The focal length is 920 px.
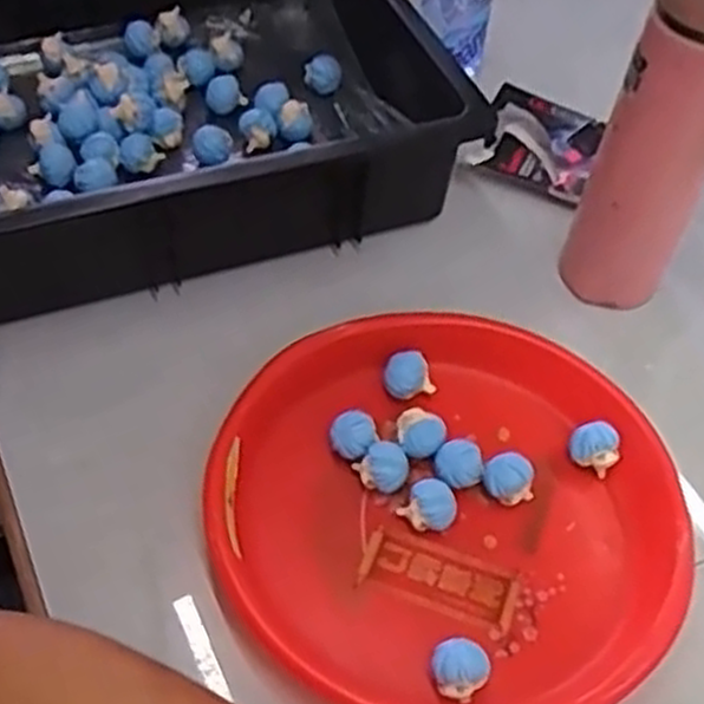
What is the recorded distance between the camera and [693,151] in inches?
21.22

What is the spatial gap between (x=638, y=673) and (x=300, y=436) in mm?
218

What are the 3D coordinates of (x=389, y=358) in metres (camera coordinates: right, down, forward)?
(0.022, 0.005, 0.558)

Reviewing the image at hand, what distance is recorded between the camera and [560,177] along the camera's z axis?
2.258ft

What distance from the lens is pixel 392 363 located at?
21.82 inches

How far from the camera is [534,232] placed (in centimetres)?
66.8

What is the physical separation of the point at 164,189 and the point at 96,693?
284mm

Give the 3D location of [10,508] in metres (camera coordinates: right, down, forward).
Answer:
(-0.188, 0.086, 0.495)

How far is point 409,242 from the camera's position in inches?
25.87

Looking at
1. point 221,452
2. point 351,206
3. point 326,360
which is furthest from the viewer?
point 351,206

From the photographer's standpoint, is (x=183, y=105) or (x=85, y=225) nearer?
(x=85, y=225)

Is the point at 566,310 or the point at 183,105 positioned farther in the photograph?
the point at 183,105

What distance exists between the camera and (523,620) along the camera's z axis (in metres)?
0.478

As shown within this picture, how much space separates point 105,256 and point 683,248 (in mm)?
391

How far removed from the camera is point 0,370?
56.9 centimetres

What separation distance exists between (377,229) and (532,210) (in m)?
0.116

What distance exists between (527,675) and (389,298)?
260 millimetres

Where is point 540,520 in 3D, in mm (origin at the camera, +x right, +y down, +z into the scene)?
(106, 96, 520)

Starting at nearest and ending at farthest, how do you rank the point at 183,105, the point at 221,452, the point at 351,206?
the point at 221,452 < the point at 351,206 < the point at 183,105

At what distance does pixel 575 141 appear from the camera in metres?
0.707

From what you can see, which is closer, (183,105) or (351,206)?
(351,206)

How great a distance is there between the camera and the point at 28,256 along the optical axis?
20.97 inches

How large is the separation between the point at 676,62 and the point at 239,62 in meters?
0.358
